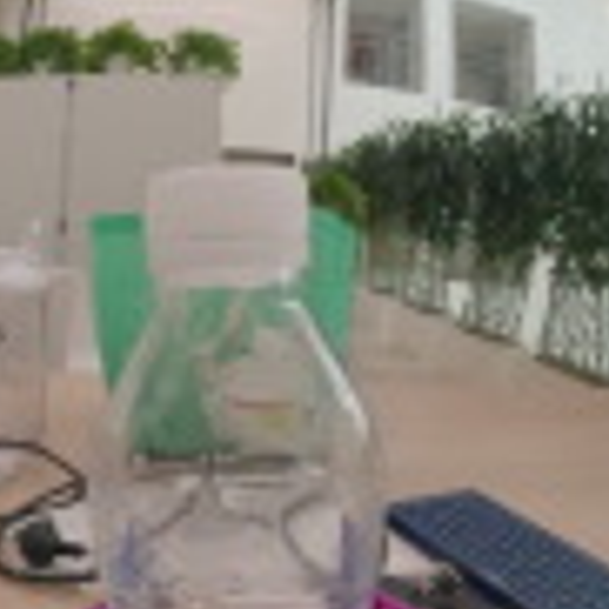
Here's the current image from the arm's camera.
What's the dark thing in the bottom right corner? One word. Keyboard
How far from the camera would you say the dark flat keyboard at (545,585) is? 0.36m
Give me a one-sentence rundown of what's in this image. A clear container with a white cap fills the foreground, with a green chair behind it, a dark keyboard at the lower right, a cable at the lower left and leafy plants in the background.
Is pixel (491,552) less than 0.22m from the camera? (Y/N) N
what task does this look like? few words Possibly grasping a clear capped container
